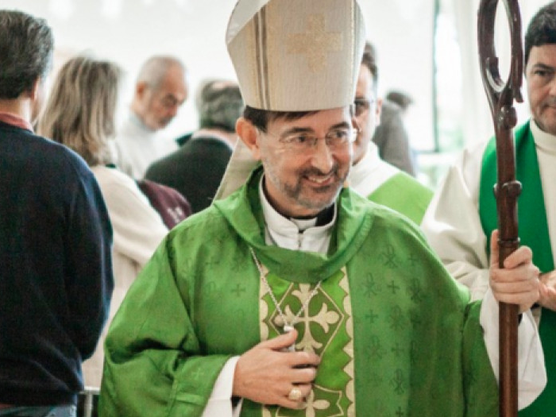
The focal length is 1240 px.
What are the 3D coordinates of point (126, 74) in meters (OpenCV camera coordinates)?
(-0.52, -0.46, 4.27)

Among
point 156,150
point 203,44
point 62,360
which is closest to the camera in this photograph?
point 62,360

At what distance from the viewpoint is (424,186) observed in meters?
3.80

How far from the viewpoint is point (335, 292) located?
2.58 meters

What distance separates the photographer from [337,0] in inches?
104

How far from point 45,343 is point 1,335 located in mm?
113

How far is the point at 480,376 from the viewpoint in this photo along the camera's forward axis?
2.54 m

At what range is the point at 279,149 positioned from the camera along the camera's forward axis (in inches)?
100

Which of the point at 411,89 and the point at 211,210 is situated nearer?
the point at 211,210

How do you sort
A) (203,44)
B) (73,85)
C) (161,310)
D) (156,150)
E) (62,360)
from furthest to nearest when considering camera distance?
(203,44), (156,150), (73,85), (62,360), (161,310)

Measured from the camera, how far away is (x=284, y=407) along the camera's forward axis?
251 centimetres

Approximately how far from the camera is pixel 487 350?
8.31 ft

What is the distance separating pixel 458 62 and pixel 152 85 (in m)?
3.76

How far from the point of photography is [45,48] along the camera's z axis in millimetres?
3257

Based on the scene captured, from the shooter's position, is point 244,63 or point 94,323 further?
point 94,323

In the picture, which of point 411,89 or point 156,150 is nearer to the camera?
point 156,150

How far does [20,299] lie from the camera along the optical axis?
311 cm

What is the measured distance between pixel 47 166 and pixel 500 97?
4.13ft

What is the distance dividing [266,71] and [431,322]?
63cm

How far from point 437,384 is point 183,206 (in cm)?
199

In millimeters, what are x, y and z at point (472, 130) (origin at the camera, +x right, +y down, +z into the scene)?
(1400, -561, 8926)

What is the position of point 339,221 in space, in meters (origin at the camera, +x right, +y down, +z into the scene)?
(0.13, 0.03, 2.62)

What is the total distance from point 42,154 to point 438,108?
6.58 metres
